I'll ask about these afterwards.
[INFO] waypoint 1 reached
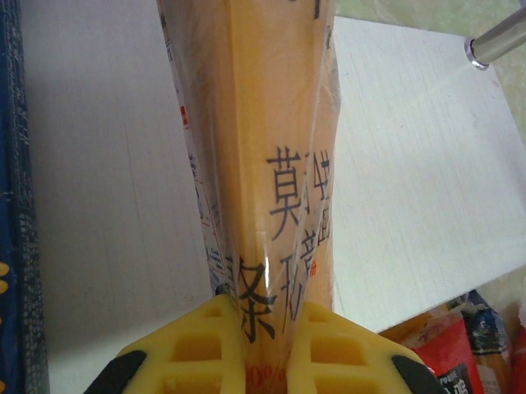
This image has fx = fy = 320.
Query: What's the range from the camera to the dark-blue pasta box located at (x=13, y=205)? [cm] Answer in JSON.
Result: {"result_cm": 8.8}
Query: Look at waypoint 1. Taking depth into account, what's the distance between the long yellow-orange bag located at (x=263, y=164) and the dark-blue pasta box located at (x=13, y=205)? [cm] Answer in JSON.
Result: {"result_cm": 7.4}
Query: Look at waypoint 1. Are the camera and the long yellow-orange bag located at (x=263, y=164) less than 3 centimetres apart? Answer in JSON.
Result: {"result": false}
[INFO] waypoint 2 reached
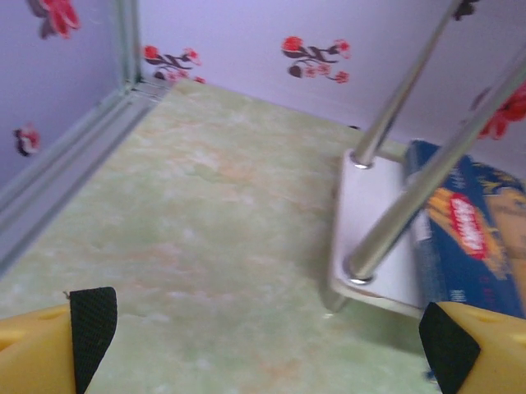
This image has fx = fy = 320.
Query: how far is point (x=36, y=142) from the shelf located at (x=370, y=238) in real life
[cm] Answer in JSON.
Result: {"result_cm": 42.9}
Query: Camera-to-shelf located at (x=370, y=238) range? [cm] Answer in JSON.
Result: {"result_cm": 24.3}
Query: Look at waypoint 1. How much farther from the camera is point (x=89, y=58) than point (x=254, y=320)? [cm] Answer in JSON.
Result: {"result_cm": 7.5}
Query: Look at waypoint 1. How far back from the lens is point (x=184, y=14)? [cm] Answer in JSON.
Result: {"result_cm": 6.6}
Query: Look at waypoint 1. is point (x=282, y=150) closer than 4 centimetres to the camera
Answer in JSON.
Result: {"result": false}
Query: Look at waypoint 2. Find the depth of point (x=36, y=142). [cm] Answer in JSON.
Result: {"result_cm": 41.9}
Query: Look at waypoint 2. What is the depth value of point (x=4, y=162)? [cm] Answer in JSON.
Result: {"result_cm": 38.0}
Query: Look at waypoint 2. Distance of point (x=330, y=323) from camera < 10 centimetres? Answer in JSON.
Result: {"result": false}
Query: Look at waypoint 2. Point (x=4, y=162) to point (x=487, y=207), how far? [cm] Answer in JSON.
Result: {"result_cm": 54.1}
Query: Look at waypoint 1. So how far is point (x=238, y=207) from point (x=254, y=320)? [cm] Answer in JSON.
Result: {"result_cm": 2.3}
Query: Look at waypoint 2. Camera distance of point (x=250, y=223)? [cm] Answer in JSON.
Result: {"result_cm": 37.5}
